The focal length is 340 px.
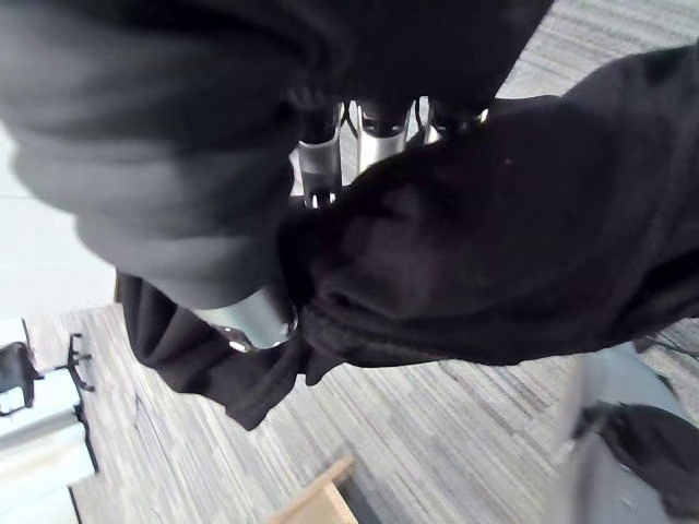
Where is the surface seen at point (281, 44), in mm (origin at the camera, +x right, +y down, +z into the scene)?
(-9, -42, 62)

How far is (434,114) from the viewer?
139 mm

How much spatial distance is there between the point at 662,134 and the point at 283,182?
147mm

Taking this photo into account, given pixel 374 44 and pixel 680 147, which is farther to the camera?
pixel 680 147

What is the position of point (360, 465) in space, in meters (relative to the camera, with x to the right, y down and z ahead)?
(0.068, 0.450, 0.835)

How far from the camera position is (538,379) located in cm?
58.7

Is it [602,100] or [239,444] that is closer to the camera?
[602,100]

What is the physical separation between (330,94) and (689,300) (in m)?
0.170

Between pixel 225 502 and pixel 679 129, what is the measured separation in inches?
62.62

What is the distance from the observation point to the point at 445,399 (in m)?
0.700

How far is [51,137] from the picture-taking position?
0.197 ft

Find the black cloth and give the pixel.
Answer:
[513, 240]

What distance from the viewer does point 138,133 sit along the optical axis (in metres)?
0.059

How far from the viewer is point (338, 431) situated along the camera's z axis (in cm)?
87.1

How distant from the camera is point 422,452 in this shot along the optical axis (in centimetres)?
73.7

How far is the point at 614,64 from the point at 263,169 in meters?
0.161

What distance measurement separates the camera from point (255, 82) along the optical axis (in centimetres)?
6.3

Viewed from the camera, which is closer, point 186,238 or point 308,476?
point 186,238
